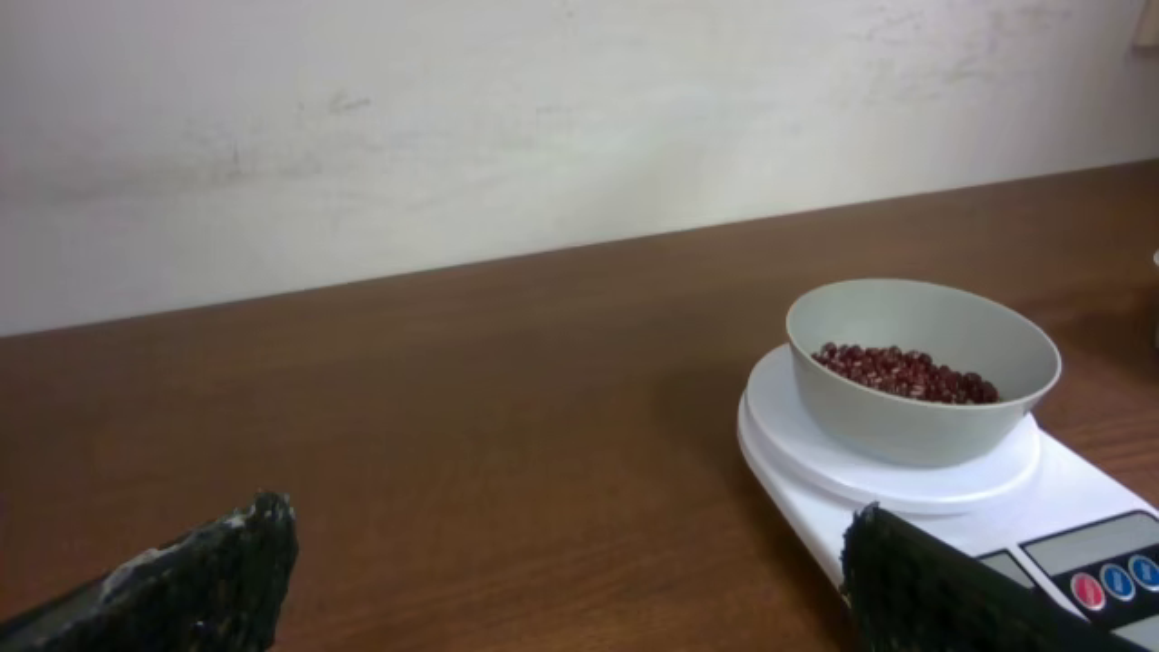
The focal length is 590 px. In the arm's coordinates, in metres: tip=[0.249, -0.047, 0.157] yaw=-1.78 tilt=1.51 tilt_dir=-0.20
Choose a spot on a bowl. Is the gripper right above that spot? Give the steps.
Bowl: at (931, 317)
Going straight down, the gripper lands: below the picture
Gap right in the picture ≈ 0.191 m
Gap up in the picture ≈ 0.226 m
Picture right, in the arm's axes = (cos(yaw), sin(yaw)) = (cos(-1.78), sin(-1.78)) = (-0.208, -0.978)
Picture up, in the arm's axes = (-sin(yaw), cos(yaw)) = (0.978, -0.208)
Move = gap right × picture right + gap up × picture up = 0.191 × (-0.208, -0.978) + 0.226 × (0.978, -0.208) = (0.181, -0.234) m
Goal = tip + move = (0.249, -0.047) + (0.181, -0.234) = (0.430, -0.281) m
Length of the move = √(0.181² + (-0.234)²) = 0.296 m
Lined up (within 0.02 m)? 0.296 ≥ 0.02, so no
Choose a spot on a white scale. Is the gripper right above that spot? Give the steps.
White scale: at (1024, 506)
Going straight down, the gripper lands: below the picture
Gap right in the picture ≈ 0.196 m
Gap up in the picture ≈ 0.131 m
Picture right, in the arm's axes = (cos(yaw), sin(yaw)) = (cos(-1.78), sin(-1.78)) = (-0.208, -0.978)
Picture up, in the arm's axes = (-sin(yaw), cos(yaw)) = (0.978, -0.208)
Move = gap right × picture right + gap up × picture up = 0.196 × (-0.208, -0.978) + 0.131 × (0.978, -0.208) = (0.087, -0.219) m
Goal = tip + move = (0.249, -0.047) + (0.087, -0.219) = (0.336, -0.266) m
Length of the move = √(0.087² + (-0.219)²) = 0.236 m
Lined up (within 0.02 m)? 0.236 ≥ 0.02, so no
